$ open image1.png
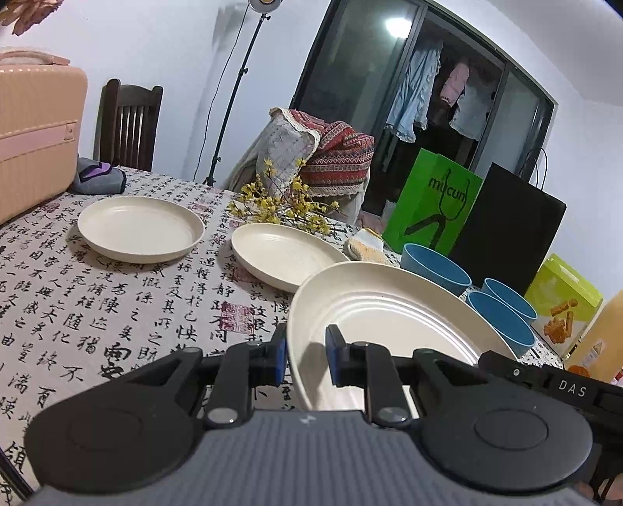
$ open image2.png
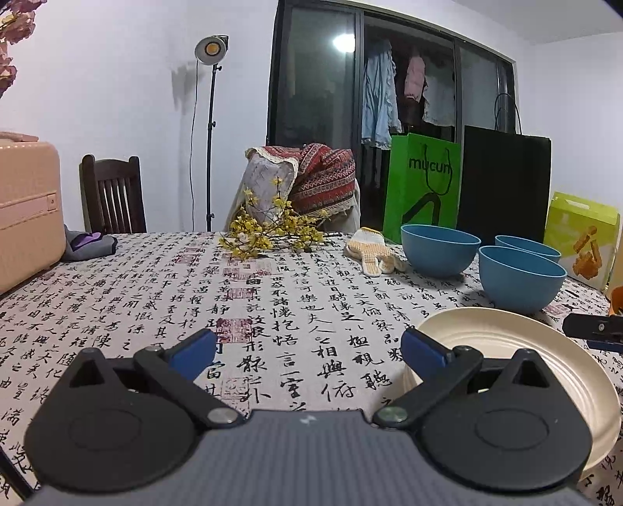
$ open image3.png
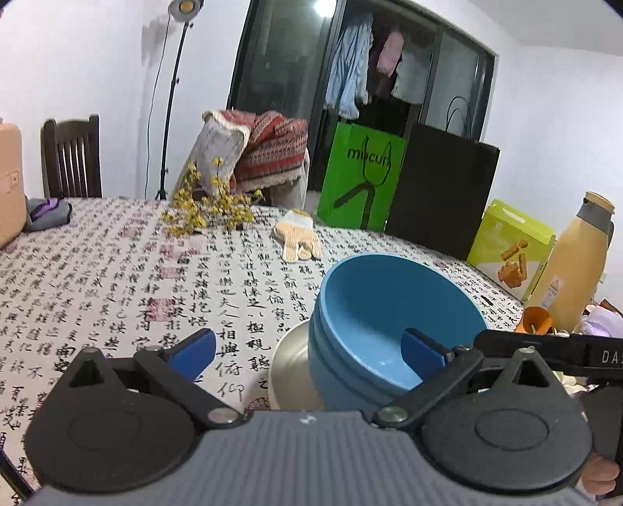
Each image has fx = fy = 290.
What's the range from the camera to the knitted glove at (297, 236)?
620 mm
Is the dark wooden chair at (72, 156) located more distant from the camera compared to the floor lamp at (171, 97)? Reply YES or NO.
NO
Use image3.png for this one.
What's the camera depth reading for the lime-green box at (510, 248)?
622 mm
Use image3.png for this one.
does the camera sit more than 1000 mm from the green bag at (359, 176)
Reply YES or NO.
NO
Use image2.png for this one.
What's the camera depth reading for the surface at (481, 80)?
2081 mm
